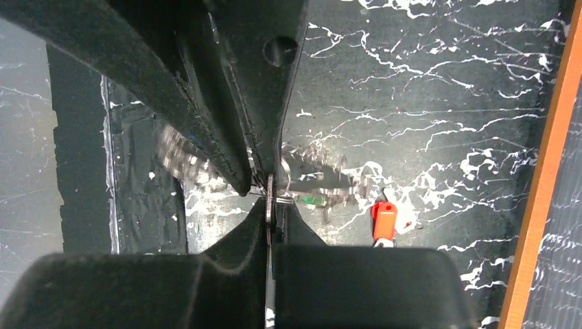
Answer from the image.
| point (0, 120) distance to camera | 30 cm |
| point (370, 156) distance to camera | 33 cm |
| point (447, 114) distance to camera | 33 cm |
| point (423, 103) distance to camera | 33 cm |
